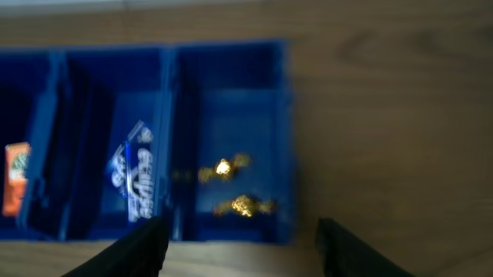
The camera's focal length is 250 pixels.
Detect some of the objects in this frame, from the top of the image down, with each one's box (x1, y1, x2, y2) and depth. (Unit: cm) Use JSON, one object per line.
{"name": "blue plastic bin", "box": [156, 41, 293, 243], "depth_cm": 27.6}
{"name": "blue plastic bin", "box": [22, 47, 169, 240], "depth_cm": 26.8}
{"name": "blue plastic bin", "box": [0, 52, 59, 239], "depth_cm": 24.3}
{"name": "blue eclipse gum pack", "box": [106, 120, 152, 198], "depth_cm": 24.7}
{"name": "blue eclipse gum pack", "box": [125, 122, 154, 225], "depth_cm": 23.1}
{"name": "orange packet", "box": [2, 142, 30, 217], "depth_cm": 21.2}
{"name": "gold wrapped candy", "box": [198, 154, 250, 184], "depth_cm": 25.3}
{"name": "gold wrapped candy", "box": [213, 195, 274, 217], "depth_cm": 24.5}

